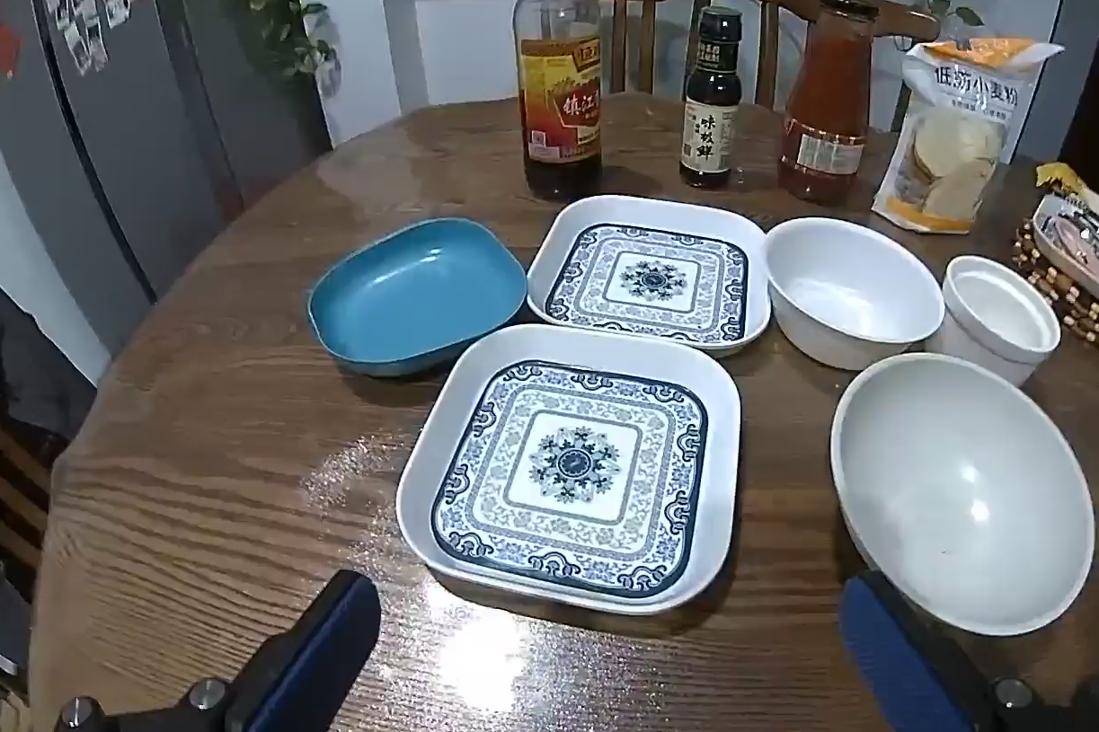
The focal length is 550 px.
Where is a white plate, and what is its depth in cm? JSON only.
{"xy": [571, 465], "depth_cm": 26.4}
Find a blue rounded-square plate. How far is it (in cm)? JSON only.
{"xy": [432, 286], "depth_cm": 34.6}
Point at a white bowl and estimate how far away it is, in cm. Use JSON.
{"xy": [851, 295], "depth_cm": 34.1}
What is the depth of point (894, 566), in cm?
22.1
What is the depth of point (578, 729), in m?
0.191
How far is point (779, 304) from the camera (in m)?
0.286
